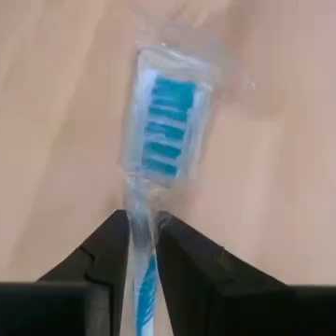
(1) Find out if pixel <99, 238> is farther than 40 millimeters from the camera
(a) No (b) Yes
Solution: (b) Yes
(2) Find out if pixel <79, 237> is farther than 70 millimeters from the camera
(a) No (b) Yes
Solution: (b) Yes
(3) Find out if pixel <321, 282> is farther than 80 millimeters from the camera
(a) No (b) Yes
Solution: (b) Yes
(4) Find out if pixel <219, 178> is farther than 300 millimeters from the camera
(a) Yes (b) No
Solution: (b) No
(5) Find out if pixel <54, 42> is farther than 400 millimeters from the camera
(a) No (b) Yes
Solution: (a) No
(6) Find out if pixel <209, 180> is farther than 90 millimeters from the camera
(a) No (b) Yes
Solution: (b) Yes
